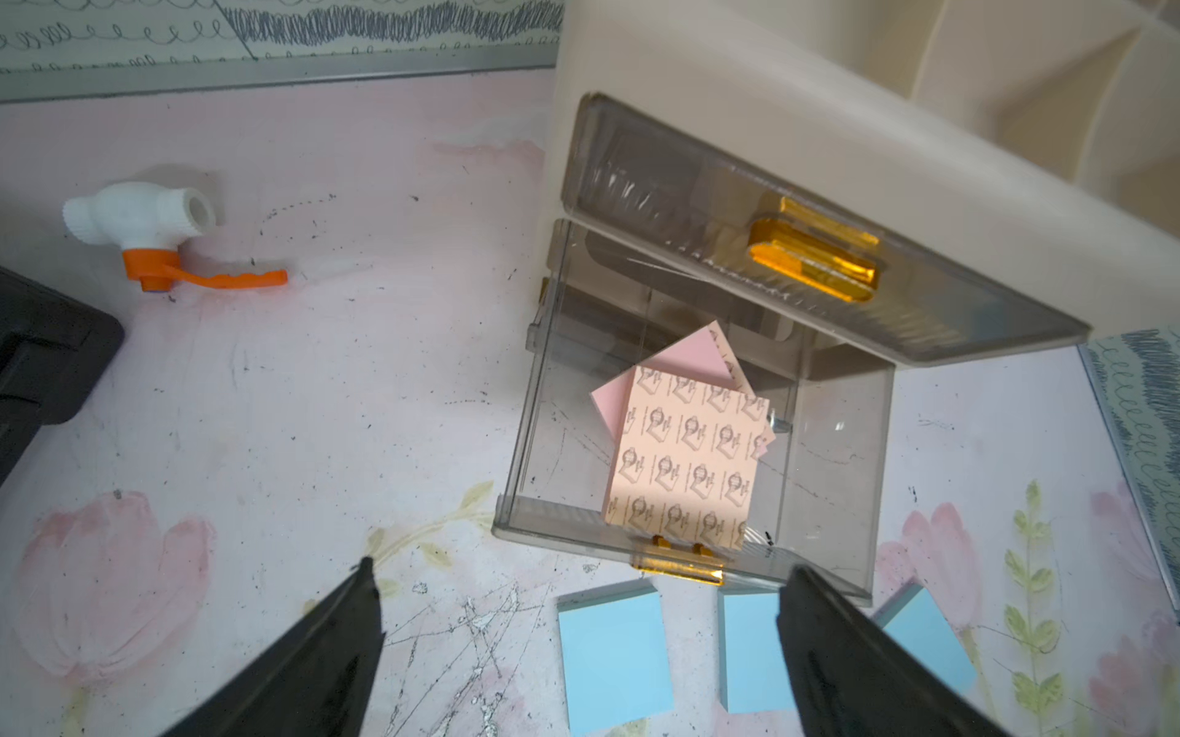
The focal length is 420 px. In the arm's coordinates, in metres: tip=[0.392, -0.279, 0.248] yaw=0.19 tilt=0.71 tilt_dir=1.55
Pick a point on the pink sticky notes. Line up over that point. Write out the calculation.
Pink sticky notes: pixel (686, 460)
Spot straight below the gripper: (529, 499)
Gap right in the image ≈ 0.076 m
Gap up in the image ≈ 0.027 m
Image right, in the arm's axes = (cos(yaw), sin(yaw)) = (cos(0.19), sin(0.19)) = (0.982, 0.189)
Image up, in the arm's axes = (-sin(yaw), cos(yaw)) = (-0.189, 0.982)
Move = gap right × image right + gap up × image up = 0.076 × (0.982, 0.189) + 0.027 × (-0.189, 0.982) = (0.070, 0.041) m
New position = tip + move = (0.392, -0.279) + (0.070, 0.041) = (0.462, -0.238) m
Length of the move = √(0.070² + 0.041²) = 0.081 m
Already lined up (within 0.02 m)? 0.081 ≥ 0.02, so no
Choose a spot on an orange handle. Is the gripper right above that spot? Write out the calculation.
Orange handle: pixel (234, 280)
Spot straight below the gripper: (529, 499)
Gap right in the image ≈ -0.210 m
Gap up in the image ≈ 0.142 m
Image right, in the arm's axes = (cos(yaw), sin(yaw)) = (cos(0.19), sin(0.19)) = (0.982, 0.189)
Image up, in the arm's axes = (-sin(yaw), cos(yaw)) = (-0.189, 0.982)
Move = gap right × image right + gap up × image up = -0.210 × (0.982, 0.189) + 0.142 × (-0.189, 0.982) = (-0.233, 0.100) m
New position = tip + move = (0.392, -0.279) + (-0.233, 0.100) = (0.159, -0.179) m
Length of the move = √((-0.233)² + 0.100²) = 0.254 m
Lined up (within 0.02 m)? 0.254 ≥ 0.02, so no
